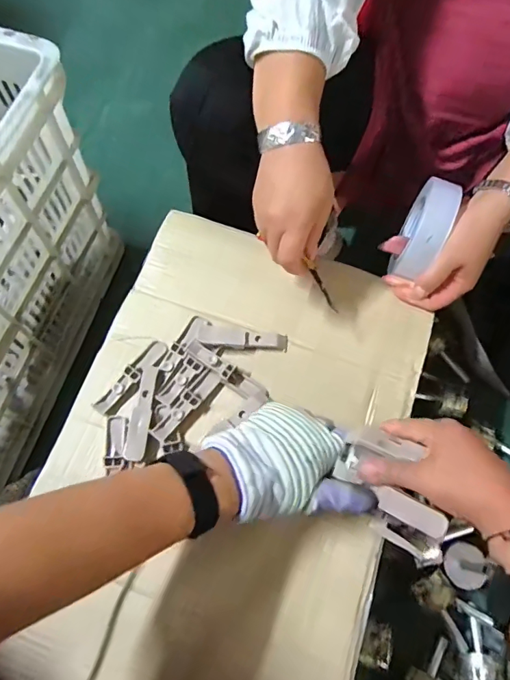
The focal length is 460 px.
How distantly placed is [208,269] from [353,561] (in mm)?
362

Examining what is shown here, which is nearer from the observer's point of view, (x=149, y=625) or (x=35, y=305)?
(x=149, y=625)

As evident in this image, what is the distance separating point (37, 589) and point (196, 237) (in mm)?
423

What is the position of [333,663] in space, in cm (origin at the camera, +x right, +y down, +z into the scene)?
(7.0, 29.0, 41.1)

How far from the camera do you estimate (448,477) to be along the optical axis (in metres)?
0.358

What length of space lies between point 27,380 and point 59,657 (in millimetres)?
423

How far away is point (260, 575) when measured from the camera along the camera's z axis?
0.436 m

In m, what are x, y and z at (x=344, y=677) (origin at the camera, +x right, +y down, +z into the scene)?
(0.079, 0.299, 0.407)

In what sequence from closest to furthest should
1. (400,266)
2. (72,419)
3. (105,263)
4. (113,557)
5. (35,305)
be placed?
(113,557), (72,419), (400,266), (35,305), (105,263)

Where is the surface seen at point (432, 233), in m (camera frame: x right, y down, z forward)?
(0.190, -0.115, 0.495)

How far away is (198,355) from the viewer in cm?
49.4

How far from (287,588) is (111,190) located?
824 mm

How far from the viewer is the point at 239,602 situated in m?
0.427

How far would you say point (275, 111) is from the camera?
43.4cm

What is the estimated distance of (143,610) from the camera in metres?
0.419

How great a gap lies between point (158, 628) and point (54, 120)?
0.566m

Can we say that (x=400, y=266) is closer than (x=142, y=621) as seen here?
No

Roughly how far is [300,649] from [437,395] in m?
0.458

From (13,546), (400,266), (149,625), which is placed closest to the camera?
(13,546)

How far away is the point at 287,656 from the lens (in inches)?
16.24

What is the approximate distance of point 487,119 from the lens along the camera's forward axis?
1.818 ft

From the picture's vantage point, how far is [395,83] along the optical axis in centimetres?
60.2

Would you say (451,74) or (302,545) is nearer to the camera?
(302,545)
